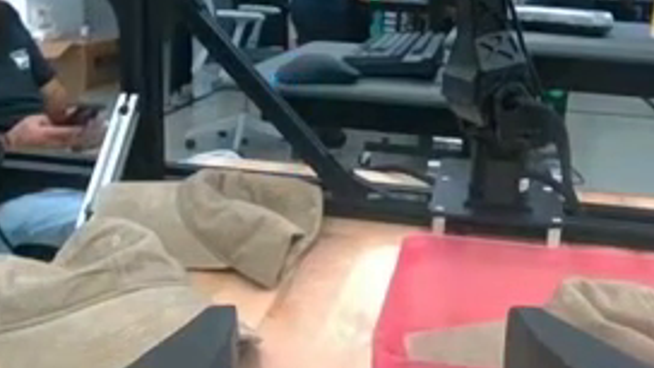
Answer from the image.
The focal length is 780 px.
Q1. Find the distance between the point at (27, 239) and the camera. Measure in cm. Leave out the unit.
A1. 74.8

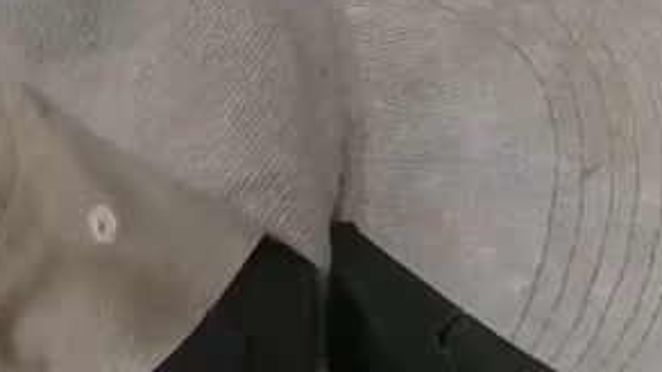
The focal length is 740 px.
Q2. Find the distance between the stitched brim seen at (540, 150) and the camera. Measure in cm. Leave out the unit.
A2. 12.0

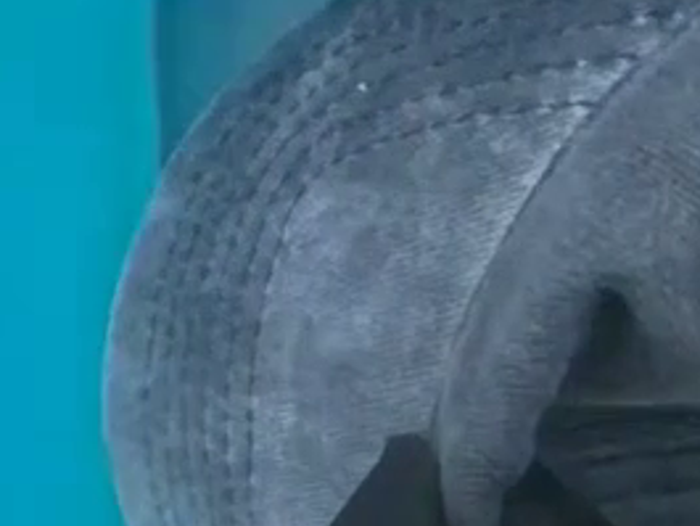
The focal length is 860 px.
Q3. Find the distance between the point at (186, 445) and the camera. Measure in cm. Leave out the unit.
A3. 11.7

